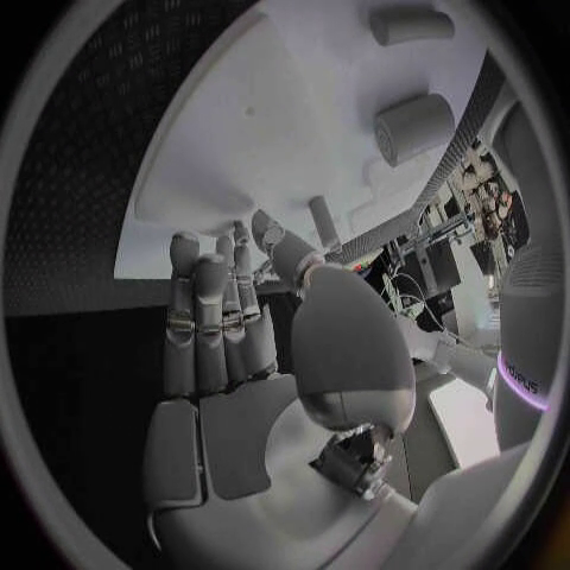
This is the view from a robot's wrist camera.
[request] The surface at (311, 209) or the surface at (163, 217), which one's closer?
[reply] surface at (163, 217)
[request] For this photo, is the board at (274, 119) or the surface at (239, 219) closer to the camera?
[reply] board at (274, 119)
[request] Find the distance between the surface at (177, 184) and the camera. In cm, please. Just the number.
[reply] 7.2
[request] How far away from the viewer does the surface at (181, 198) sit? In cm, please. Just the number.
[reply] 8.2
[request] The surface at (311, 209) is how far from the board at (274, 119)? In cm, please. Just the number.
[reply] 8.0
